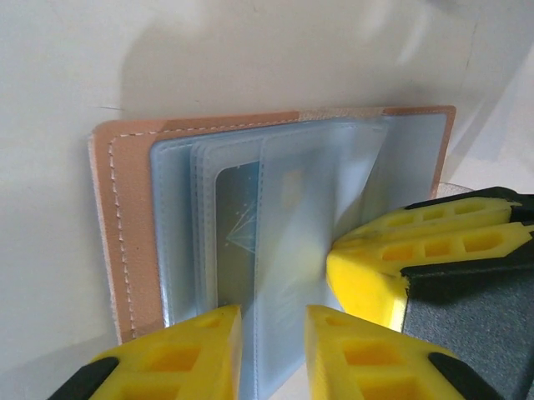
Prompt: Homework: in the wrist camera image, how far above or below the gripper axis is the wallet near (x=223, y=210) (centimeters)? Tell me briefly.
Response: Roughly 3.3 cm up.

